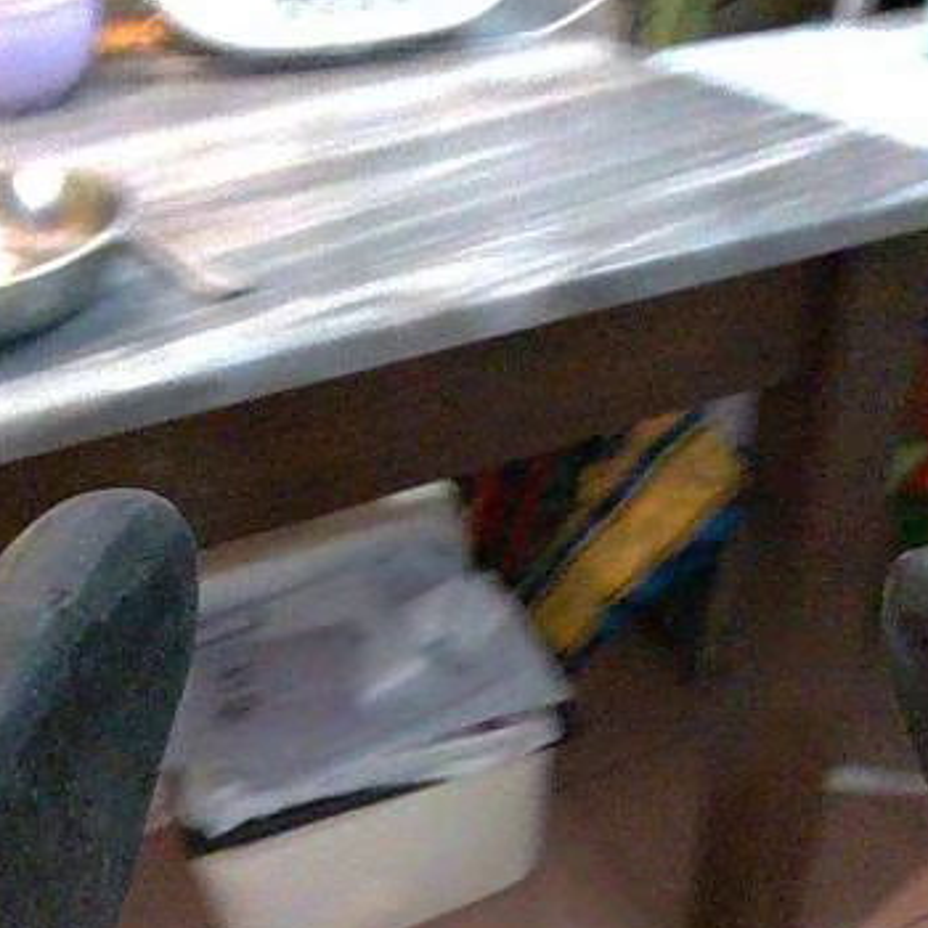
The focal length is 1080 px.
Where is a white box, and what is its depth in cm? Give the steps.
Pixel: (298, 897)
Edges: (219, 925), (541, 825)
Size in the image = √((541 − 219)² + (925 − 825)²) = 337 px
Physical size ≈ 29.3 cm
Distance from the camera = focal length × physical size / size in the image = 1080 × 29.3 / 337 = 93.9 cm
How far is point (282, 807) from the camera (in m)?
0.825
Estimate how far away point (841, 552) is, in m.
0.624
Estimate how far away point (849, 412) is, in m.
0.559
